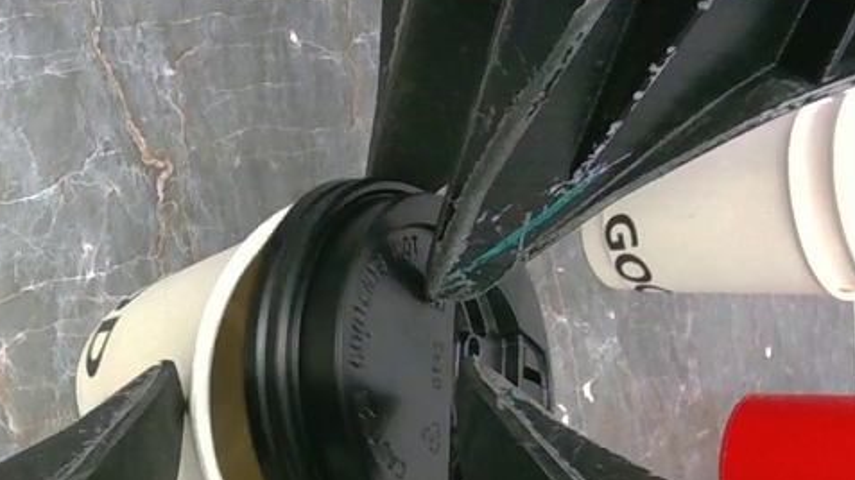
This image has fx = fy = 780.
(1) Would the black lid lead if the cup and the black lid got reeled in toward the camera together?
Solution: yes
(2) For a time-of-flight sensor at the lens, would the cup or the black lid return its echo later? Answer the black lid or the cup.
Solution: the cup
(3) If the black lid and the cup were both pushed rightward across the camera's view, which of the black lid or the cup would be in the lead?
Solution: the cup
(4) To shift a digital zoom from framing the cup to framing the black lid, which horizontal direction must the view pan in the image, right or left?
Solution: left
